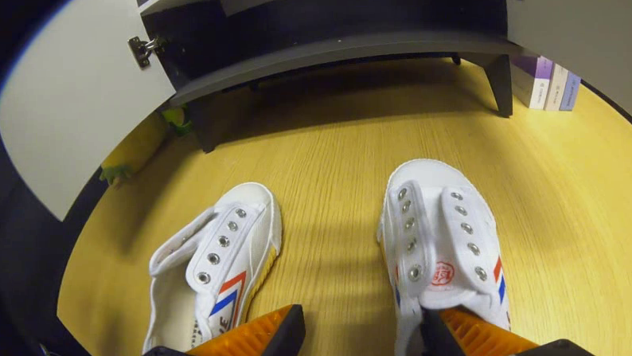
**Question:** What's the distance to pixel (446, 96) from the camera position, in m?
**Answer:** around 0.352 m

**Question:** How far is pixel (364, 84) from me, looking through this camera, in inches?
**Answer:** around 17.5 in

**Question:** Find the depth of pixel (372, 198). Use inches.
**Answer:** around 9.6 in

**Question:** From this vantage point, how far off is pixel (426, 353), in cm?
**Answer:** around 9.7 cm

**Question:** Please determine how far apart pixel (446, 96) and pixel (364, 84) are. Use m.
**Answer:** around 0.158 m

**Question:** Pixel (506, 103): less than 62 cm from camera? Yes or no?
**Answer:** yes

